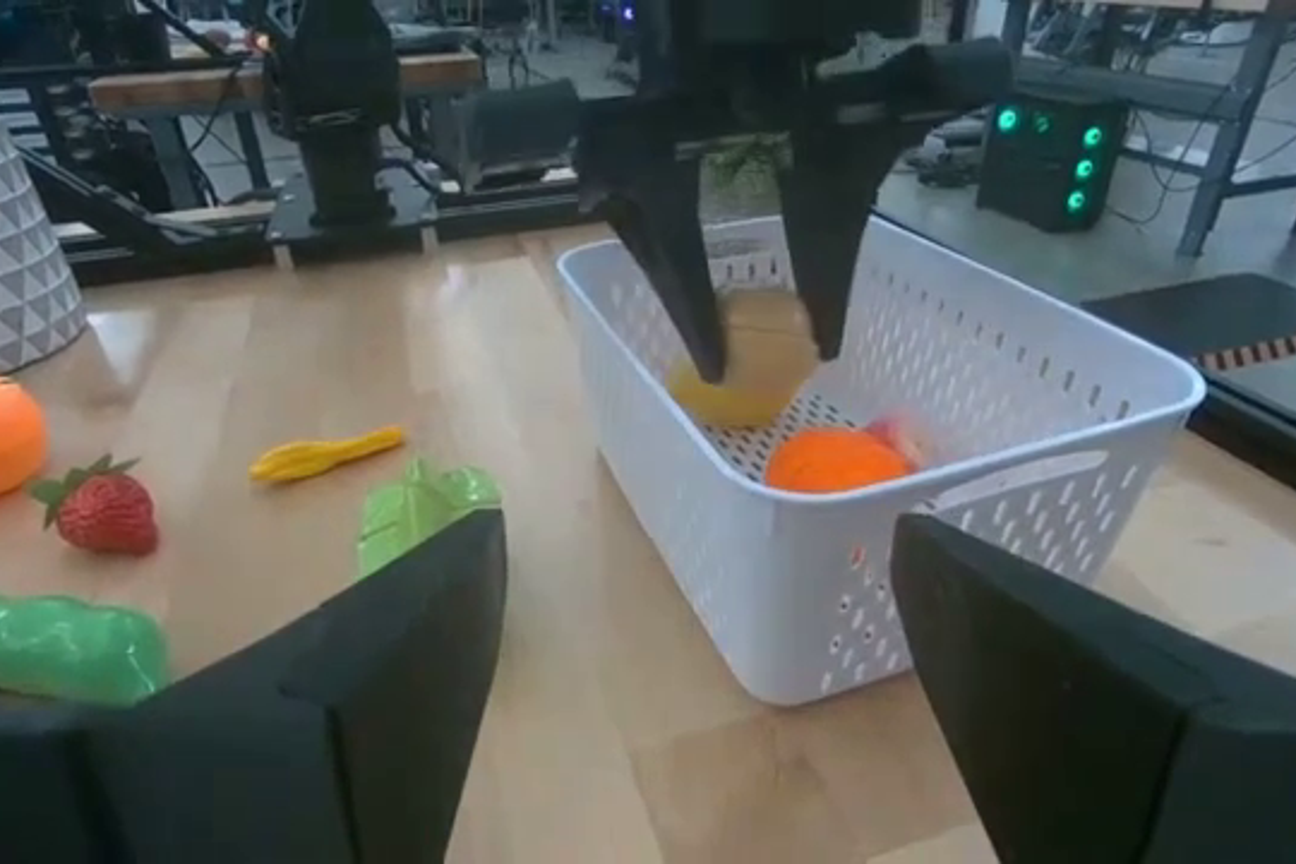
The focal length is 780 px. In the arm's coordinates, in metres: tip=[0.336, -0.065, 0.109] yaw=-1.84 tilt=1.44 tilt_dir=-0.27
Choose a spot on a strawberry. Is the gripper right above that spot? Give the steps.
Strawberry: at (99, 507)
Where the gripper would land: below the image
Gap right in the image ≈ -0.216 m
Gap up in the image ≈ 0.157 m
Image right, in the arm's axes = (cos(yaw), sin(yaw)) = (cos(-1.84), sin(-1.84)) = (-0.266, -0.964)
Image up, in the arm's axes = (-sin(yaw), cos(yaw)) = (0.964, -0.266)
Move = gap right × image right + gap up × image up = -0.216 × (-0.266, -0.964) + 0.157 × (0.964, -0.266) = (0.209, 0.166) m
New position = tip + move = (0.336, -0.065) + (0.209, 0.166) = (0.545, 0.101) m
Distance to move = √(0.209² + 0.166²) = 0.267 m
Lined up (within 0.02 m)? 0.267 ≥ 0.02, so no
